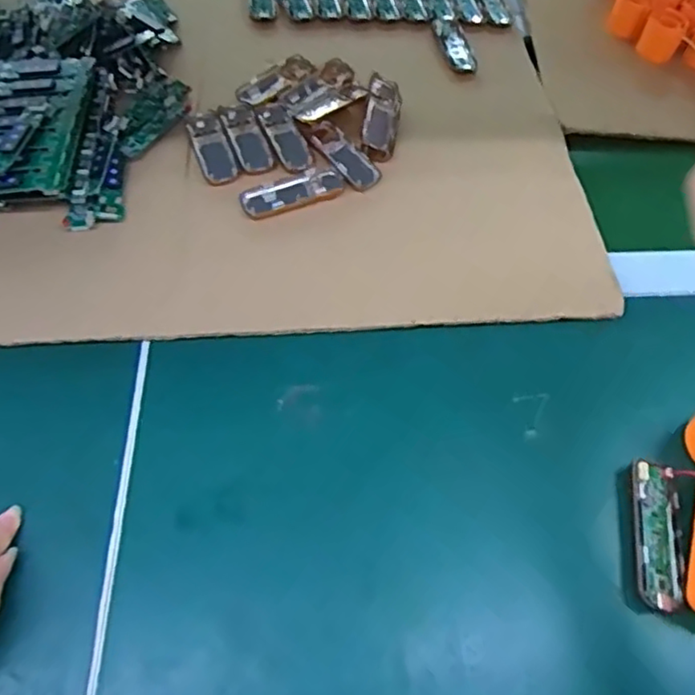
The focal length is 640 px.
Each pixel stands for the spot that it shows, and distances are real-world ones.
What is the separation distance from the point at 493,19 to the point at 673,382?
42.3 cm

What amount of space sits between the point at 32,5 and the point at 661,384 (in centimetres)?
63.0

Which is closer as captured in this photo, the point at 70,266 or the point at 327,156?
the point at 70,266

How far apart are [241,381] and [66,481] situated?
11.3 cm

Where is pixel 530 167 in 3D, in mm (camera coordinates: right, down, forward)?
(158, -156, 526)

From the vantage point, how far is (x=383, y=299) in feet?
1.505

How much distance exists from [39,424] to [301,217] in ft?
0.734

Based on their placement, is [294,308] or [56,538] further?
[294,308]

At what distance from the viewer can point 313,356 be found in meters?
0.450

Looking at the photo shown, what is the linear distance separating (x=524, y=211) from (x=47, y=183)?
36.5 centimetres

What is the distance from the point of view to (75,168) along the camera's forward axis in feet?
1.614

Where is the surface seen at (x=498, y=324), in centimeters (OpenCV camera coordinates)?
(11.0, -1.8, 45.9)

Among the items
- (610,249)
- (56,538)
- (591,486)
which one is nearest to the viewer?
(56,538)

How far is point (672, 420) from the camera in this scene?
0.435m

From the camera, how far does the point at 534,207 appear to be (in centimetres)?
50.6

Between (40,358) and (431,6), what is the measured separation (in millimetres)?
505

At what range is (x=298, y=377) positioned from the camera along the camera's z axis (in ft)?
1.454

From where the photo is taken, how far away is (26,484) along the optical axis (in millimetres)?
399

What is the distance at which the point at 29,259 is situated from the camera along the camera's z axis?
0.471 m

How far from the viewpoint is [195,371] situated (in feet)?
1.448

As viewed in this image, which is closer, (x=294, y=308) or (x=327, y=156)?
(x=294, y=308)

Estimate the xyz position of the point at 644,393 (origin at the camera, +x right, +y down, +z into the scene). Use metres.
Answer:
(0.208, 0.031, 0.445)

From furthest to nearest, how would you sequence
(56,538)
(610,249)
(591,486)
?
(610,249) → (591,486) → (56,538)
